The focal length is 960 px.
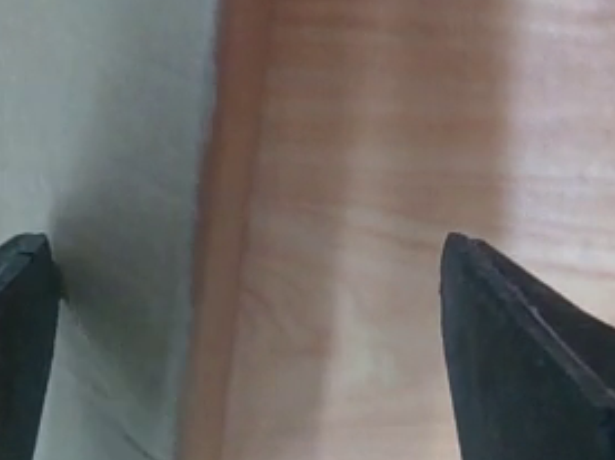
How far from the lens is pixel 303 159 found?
0.618ft

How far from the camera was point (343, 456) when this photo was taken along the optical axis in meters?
0.21

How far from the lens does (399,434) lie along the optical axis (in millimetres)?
205

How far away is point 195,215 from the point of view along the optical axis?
0.14 metres

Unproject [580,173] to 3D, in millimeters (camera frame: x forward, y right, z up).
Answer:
(186, 52, 11)

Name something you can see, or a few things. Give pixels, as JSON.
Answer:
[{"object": "wall", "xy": [117, 1]}]

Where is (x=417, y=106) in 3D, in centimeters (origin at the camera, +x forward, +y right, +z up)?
(18.4, 2.1, 2.4)

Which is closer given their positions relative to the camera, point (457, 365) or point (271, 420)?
point (457, 365)

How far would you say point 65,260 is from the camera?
0.16 metres

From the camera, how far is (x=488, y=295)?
0.440ft

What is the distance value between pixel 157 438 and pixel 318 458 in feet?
0.22

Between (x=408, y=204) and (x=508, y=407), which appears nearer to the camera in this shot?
(x=508, y=407)

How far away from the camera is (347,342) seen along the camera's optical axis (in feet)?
0.66

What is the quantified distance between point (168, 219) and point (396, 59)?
0.06m

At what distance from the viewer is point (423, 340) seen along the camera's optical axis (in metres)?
0.20

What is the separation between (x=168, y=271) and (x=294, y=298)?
0.194ft

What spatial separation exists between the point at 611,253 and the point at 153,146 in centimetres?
9.8
